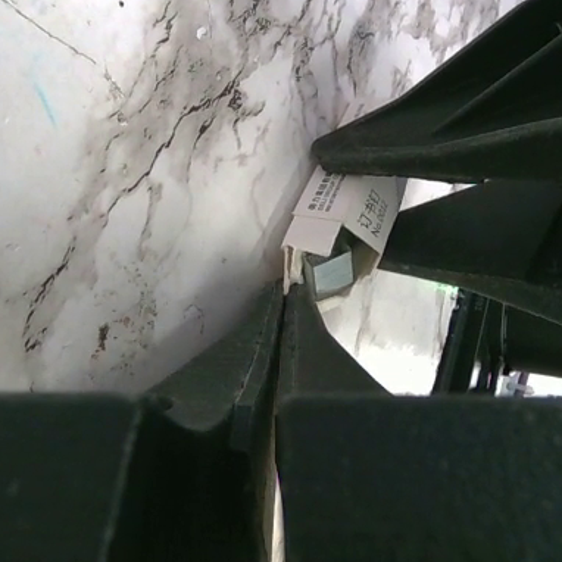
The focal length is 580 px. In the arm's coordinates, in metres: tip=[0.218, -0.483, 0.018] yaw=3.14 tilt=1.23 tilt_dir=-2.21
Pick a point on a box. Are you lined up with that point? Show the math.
Box: at (346, 215)
Where the gripper would land if it went straight down: (265, 294)
Offset right in the picture ≈ 0.011 m
Offset up in the picture ≈ 0.020 m
Picture right, in the arm's axes = (cos(yaw), sin(yaw)) = (cos(3.14), sin(3.14)) = (-1.000, 0.002)
Picture up, in the arm's axes = (-sin(yaw), cos(yaw)) = (-0.002, -1.000)
Move = offset right × picture right + offset up × picture up = 0.011 × (-1.000, 0.002) + 0.020 × (-0.002, -1.000) = (-0.011, -0.020) m
New position = tip + move = (0.218, -0.483) + (-0.011, -0.020) = (0.207, -0.503) m
Distance to move = √((-0.011)² + (-0.020)²) = 0.023 m
Lined up (within 0.02 m)? 0.023 ≥ 0.02, so no
